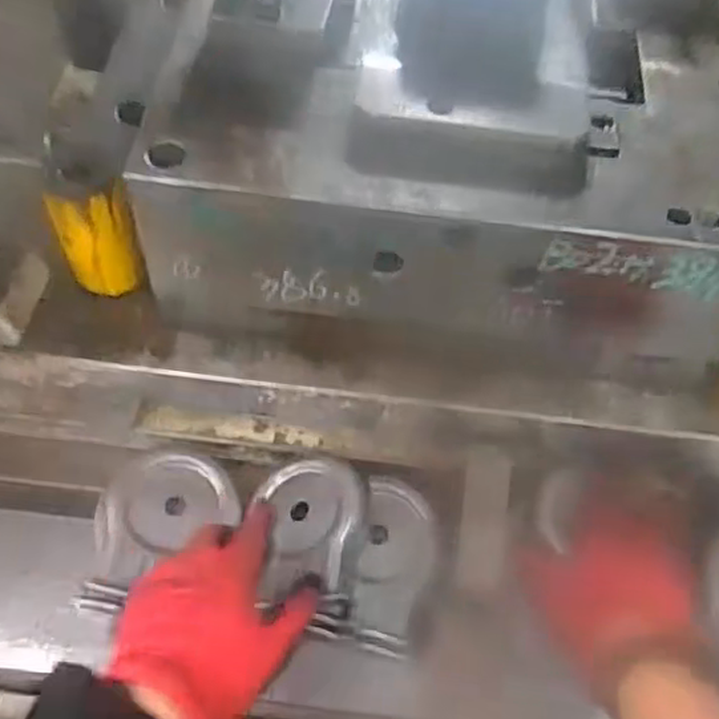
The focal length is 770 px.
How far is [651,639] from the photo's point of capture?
58.8 centimetres

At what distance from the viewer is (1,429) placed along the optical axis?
0.630 meters

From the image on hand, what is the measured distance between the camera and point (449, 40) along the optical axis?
48.3 centimetres

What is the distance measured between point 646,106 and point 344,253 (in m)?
0.215

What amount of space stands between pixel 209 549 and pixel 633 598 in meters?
0.344

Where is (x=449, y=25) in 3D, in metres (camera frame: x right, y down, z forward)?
(0.055, -0.206, 0.486)

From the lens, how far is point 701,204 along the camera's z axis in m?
0.453

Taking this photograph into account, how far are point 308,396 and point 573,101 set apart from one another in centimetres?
25.2

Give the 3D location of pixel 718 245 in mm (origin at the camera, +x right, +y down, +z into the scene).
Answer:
(201, -64, 438)

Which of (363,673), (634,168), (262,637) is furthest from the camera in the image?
(363,673)

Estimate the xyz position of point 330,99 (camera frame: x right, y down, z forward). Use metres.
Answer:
(-0.018, -0.154, 0.462)

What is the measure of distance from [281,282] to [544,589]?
0.331 meters

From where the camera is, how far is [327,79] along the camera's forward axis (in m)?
0.469

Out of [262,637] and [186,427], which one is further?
[186,427]

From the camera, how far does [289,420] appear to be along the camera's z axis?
616 millimetres

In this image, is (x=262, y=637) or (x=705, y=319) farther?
(x=705, y=319)

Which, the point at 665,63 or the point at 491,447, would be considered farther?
the point at 491,447

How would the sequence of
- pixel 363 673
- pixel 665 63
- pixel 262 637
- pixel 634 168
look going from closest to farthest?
pixel 262 637 < pixel 634 168 < pixel 665 63 < pixel 363 673

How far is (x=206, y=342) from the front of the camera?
538 millimetres

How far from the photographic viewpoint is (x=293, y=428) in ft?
2.019

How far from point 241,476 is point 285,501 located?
0.151ft

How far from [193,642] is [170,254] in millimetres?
238

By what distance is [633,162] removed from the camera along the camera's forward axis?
1.528ft
